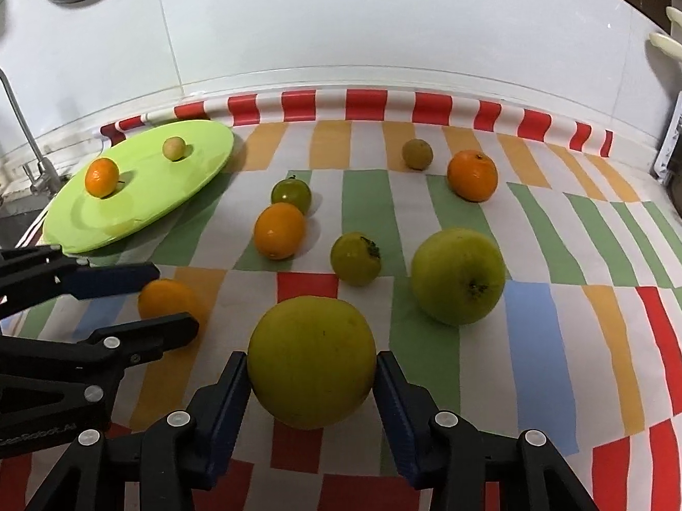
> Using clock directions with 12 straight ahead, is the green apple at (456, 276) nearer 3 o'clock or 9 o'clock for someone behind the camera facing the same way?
3 o'clock
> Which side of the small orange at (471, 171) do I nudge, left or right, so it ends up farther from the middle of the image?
left
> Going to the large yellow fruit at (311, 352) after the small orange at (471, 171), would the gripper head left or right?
left
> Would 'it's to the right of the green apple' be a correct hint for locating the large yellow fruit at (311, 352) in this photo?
no
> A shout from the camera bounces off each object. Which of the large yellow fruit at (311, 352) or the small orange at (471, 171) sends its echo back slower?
the small orange
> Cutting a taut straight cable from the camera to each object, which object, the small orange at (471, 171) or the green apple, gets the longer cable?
the small orange
